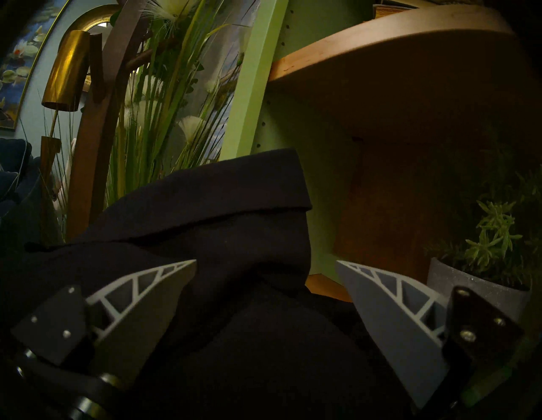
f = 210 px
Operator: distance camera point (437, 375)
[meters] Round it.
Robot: 0.04 meters
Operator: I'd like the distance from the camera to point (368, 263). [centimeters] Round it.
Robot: 38 centimeters
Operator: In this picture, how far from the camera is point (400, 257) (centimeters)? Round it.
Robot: 34 centimeters
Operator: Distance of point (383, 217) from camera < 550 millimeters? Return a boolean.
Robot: true
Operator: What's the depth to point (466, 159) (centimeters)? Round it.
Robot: 27 centimeters
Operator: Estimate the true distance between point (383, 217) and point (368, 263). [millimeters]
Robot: 93 millimeters
